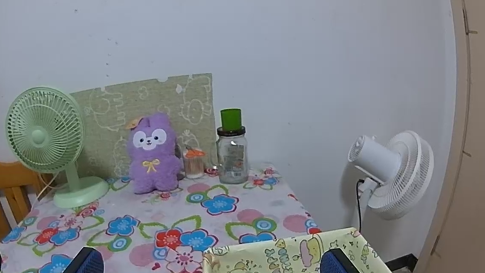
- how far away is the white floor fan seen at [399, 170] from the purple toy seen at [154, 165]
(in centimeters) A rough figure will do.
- 69 cm
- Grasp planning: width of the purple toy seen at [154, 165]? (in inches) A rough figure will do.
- 5 in
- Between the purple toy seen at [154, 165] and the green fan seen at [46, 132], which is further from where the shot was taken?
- the purple toy
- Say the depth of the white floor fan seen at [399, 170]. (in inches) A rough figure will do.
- 25 in
